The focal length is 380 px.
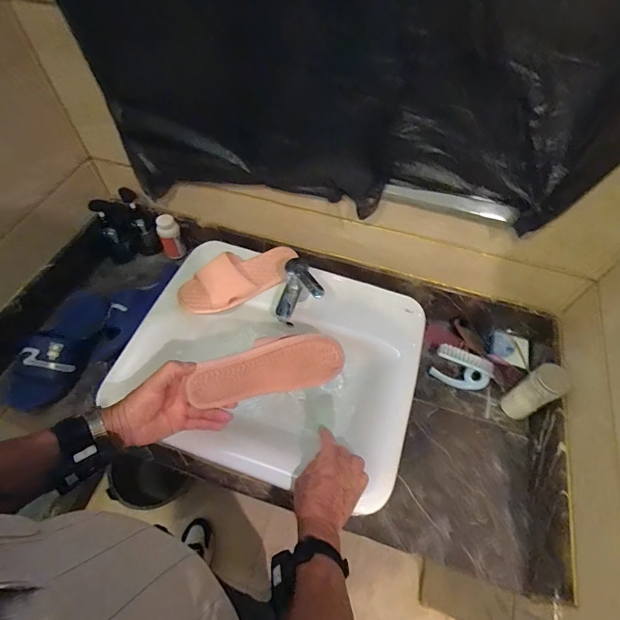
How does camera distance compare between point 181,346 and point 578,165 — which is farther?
point 181,346

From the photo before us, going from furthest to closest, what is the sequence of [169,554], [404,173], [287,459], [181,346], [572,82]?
[181,346] > [287,459] > [404,173] > [572,82] > [169,554]

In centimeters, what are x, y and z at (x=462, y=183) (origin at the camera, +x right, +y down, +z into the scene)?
(24.0, -19.8, 59.6)

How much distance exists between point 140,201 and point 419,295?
68.6 centimetres

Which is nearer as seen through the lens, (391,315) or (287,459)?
(287,459)

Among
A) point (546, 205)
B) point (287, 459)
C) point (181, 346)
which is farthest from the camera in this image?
point (181, 346)

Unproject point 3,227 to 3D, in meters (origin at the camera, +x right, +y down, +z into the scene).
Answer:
(-0.537, -0.144, 0.665)

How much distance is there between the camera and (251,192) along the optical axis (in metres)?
0.77

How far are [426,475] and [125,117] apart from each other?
0.86 m

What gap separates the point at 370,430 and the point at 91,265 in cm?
74.8

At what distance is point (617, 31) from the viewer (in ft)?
1.36

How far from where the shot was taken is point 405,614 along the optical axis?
113.5cm

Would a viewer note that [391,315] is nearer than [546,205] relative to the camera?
No

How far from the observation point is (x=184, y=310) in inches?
30.03

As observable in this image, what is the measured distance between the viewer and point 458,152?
1.859 feet

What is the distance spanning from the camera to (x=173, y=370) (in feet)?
1.73

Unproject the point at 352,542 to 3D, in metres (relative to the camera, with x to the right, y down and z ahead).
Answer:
(0.129, 0.703, 1.149)

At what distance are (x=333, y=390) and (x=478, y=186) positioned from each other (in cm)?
45.0

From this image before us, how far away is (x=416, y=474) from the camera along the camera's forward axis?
725mm

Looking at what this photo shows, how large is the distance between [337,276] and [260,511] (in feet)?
2.96

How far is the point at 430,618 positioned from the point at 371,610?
171 mm

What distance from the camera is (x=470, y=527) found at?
2.223ft

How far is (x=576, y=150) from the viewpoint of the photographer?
1.599 feet
